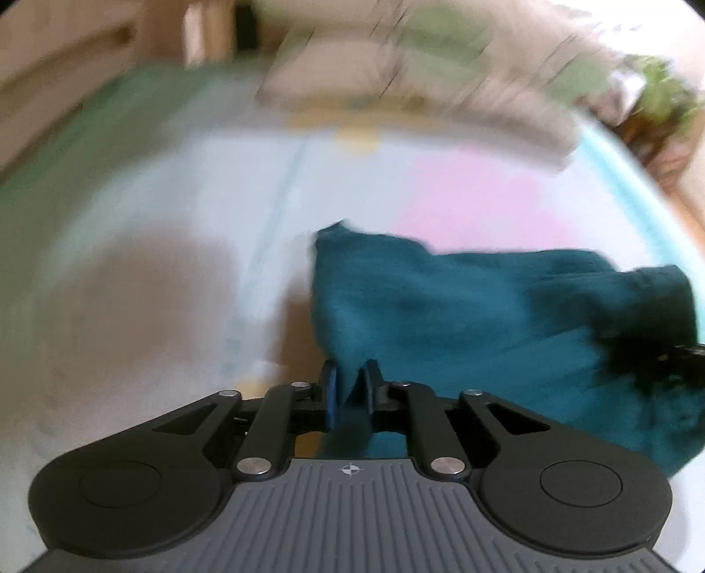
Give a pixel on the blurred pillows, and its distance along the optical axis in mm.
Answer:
(419, 75), 386 mm

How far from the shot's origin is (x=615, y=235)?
0.309 m

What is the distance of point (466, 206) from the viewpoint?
1.000 ft

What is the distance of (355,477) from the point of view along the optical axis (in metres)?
0.060

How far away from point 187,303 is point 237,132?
284mm

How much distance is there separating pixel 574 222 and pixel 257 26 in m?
0.844

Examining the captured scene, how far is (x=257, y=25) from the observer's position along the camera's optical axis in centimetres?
59.9

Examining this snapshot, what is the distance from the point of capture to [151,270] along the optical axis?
0.237 metres

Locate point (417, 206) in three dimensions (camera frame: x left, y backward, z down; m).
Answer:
(-0.063, -0.300, -0.091)

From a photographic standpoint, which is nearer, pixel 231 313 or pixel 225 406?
pixel 225 406

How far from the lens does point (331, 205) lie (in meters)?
0.292

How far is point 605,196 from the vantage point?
0.360m

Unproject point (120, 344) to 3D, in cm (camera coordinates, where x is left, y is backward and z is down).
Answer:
(16.7, -19.6, 3.1)

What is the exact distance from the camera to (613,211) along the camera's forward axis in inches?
13.36

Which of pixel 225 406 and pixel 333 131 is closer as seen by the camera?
pixel 225 406

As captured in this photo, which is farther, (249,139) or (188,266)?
(249,139)

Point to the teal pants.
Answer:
(485, 318)

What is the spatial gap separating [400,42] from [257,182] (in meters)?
0.292

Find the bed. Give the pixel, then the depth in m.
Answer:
[176,273], 0.236 m

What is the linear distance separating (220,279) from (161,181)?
0.613 feet
